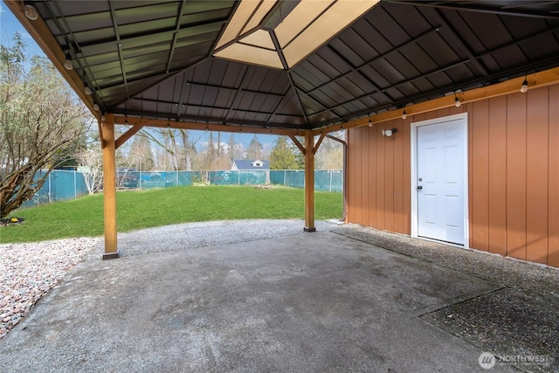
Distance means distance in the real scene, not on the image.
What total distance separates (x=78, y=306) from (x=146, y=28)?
277 cm

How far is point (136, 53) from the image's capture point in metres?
2.89

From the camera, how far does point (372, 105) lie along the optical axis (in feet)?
15.5

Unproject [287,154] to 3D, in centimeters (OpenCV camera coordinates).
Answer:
(74, -287, 2339)

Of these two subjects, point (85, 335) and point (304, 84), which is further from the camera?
point (304, 84)

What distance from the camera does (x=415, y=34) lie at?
306 cm

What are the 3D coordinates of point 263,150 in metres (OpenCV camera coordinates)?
(-2.03, -4.51, 33.19)

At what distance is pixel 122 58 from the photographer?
9.40 feet

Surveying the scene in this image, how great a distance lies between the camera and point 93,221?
7137mm

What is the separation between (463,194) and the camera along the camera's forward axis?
4.38 metres

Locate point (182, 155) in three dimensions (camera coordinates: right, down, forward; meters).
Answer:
(-8.48, -2.69, 23.16)

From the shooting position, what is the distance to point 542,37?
2.66m

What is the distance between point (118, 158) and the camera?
695 inches

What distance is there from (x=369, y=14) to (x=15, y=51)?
7.82m

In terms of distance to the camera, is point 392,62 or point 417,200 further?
point 417,200

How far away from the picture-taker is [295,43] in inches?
144

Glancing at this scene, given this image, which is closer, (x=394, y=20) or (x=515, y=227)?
(x=394, y=20)

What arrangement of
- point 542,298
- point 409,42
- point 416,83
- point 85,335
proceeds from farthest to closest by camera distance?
point 416,83 > point 409,42 > point 542,298 > point 85,335

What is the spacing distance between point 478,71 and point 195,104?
4.19 metres

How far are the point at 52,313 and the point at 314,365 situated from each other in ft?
8.14

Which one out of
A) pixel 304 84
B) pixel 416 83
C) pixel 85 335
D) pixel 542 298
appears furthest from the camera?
pixel 304 84

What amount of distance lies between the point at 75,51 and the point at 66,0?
79cm

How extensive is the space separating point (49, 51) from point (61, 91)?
6193 mm
